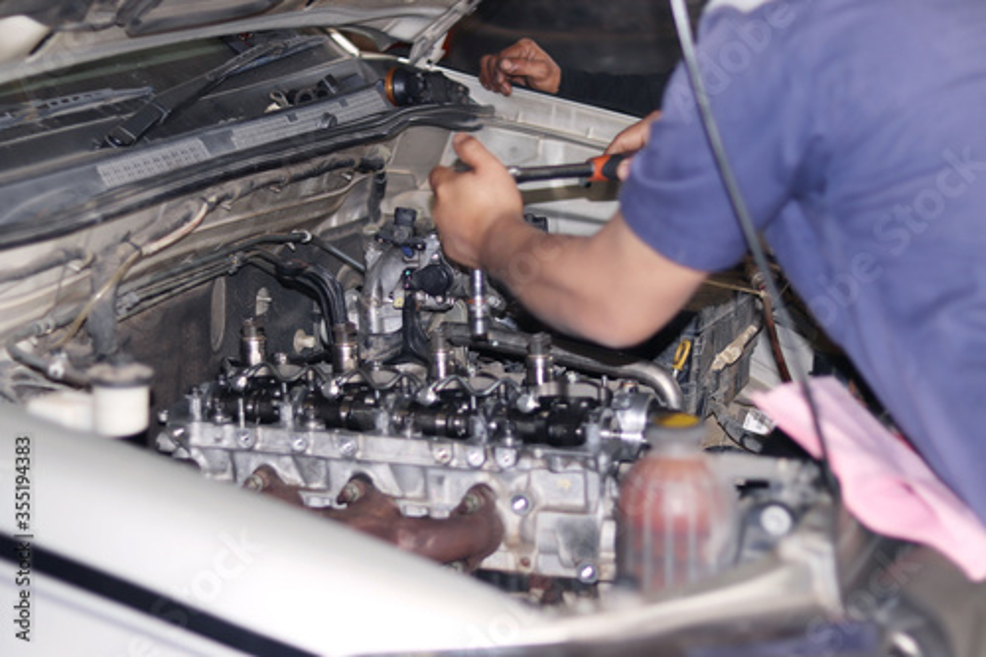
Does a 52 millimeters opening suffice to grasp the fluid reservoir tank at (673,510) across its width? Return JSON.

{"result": false}

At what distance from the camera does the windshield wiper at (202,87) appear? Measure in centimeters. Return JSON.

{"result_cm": 226.8}

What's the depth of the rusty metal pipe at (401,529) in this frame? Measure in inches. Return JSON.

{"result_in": 76.2}

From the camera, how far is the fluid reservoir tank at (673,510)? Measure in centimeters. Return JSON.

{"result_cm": 159.0}

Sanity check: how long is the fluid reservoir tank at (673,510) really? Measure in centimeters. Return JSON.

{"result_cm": 17.0}

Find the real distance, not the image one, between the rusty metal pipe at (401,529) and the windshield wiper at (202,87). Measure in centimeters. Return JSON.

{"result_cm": 71.9}

